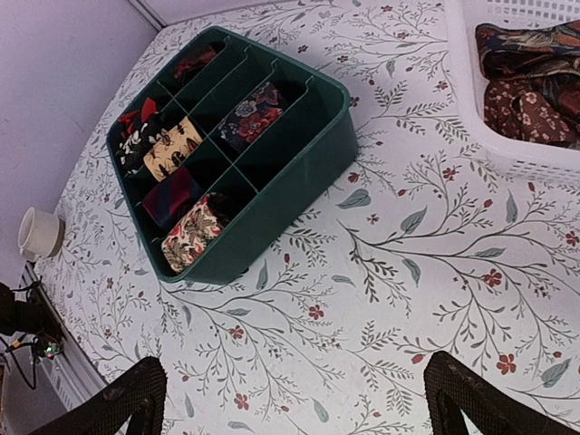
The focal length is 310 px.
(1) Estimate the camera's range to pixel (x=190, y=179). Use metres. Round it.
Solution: 0.29 m
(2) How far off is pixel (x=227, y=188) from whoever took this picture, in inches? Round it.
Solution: 12 in
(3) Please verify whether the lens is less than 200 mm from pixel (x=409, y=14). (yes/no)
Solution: No
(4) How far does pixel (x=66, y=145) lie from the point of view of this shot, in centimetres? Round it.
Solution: 62 cm
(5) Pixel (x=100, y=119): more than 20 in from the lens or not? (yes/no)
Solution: Yes
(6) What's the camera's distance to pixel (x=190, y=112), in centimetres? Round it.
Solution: 34 cm
